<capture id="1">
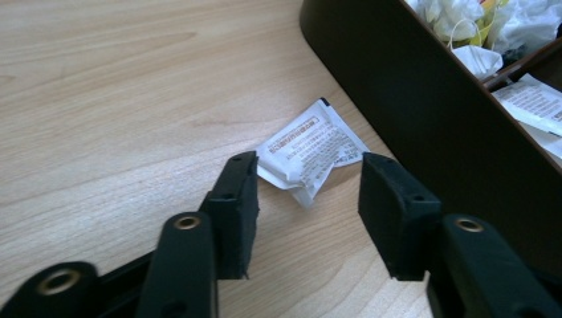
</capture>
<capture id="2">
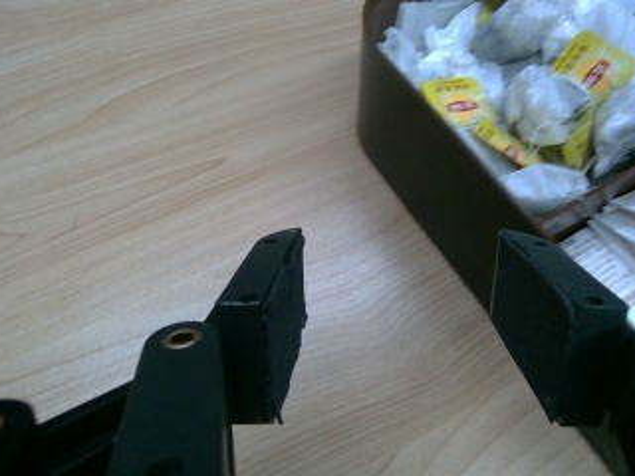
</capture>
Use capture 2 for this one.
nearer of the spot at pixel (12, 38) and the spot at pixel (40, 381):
the spot at pixel (40, 381)
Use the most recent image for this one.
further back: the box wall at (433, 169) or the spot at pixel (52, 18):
the spot at pixel (52, 18)
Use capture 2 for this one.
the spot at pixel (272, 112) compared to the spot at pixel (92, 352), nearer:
the spot at pixel (92, 352)
